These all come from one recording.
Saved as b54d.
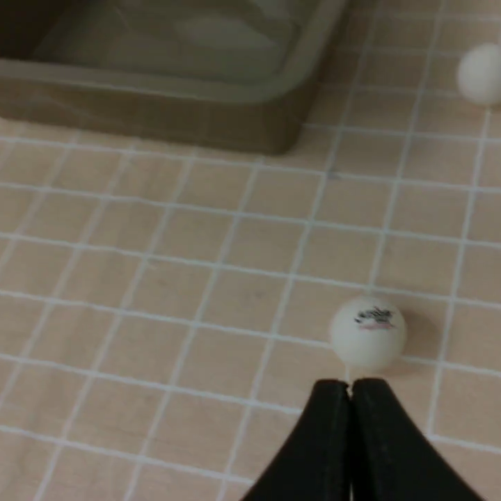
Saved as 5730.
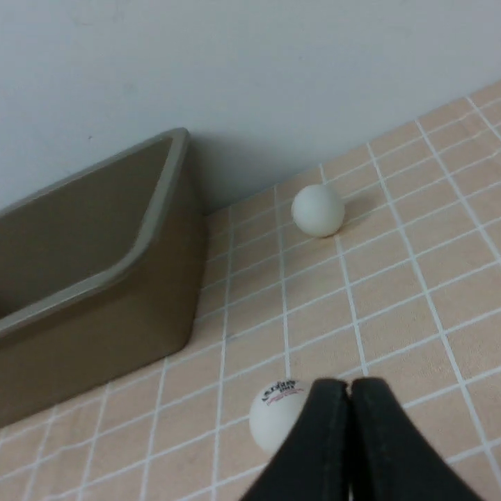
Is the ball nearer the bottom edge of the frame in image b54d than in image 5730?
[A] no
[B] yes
B
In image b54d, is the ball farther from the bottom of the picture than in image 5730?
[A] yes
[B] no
B
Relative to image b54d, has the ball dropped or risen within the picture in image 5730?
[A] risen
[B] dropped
A
